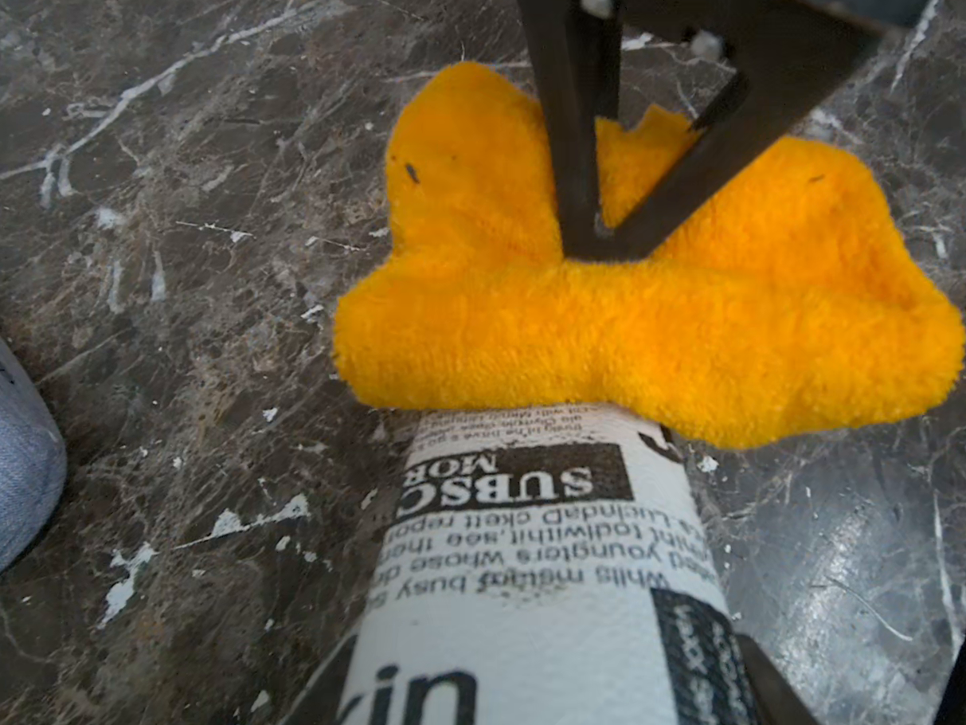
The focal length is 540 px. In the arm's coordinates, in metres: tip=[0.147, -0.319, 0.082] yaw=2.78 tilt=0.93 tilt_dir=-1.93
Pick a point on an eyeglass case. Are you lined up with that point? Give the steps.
Eyeglass case: at (534, 549)
Spot straight below the gripper: (547, 665)
Offset right in the picture ≈ -0.002 m
Offset up in the picture ≈ 0.015 m
Picture right, in the arm's axes = (cos(yaw), sin(yaw)) = (cos(2.78), sin(2.78)) = (-0.935, 0.354)
Picture up, in the arm's axes = (-sin(yaw), cos(yaw)) = (-0.354, -0.935)
Move = offset right * picture right + offset up * picture up = -0.002 * (-0.935, 0.354) + 0.015 * (-0.354, -0.935) = (-0.003, -0.015) m
Goal = tip + move = (0.147, -0.319) + (-0.003, -0.015) = (0.144, -0.334) m
Distance to move = sqrt((-0.003)^2 + (-0.015)^2) = 0.015 m
Lined up (within 0.02 m)? 0.015 < 0.02, so yes
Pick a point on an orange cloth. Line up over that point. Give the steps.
Orange cloth: at (658, 334)
Spot straight below the gripper: (547, 665)
Offset right in the picture ≈ 0.024 m
Offset up in the picture ≈ 0.056 m
Picture right, in the arm's axes = (cos(yaw), sin(yaw)) = (cos(2.78), sin(2.78)) = (-0.935, 0.354)
Picture up, in the arm's axes = (-sin(yaw), cos(yaw)) = (-0.354, -0.935)
Move = offset right * picture right + offset up * picture up = 0.024 * (-0.935, 0.354) + 0.056 * (-0.354, -0.935) = (-0.042, -0.044) m
Goal = tip + move = (0.147, -0.319) + (-0.042, -0.044) = (0.105, -0.363) m
Distance to move = sqrt((-0.042)^2 + (-0.044)^2) = 0.061 m
Lined up to begin with (within 0.02 m)? 0.061 >= 0.02, so no
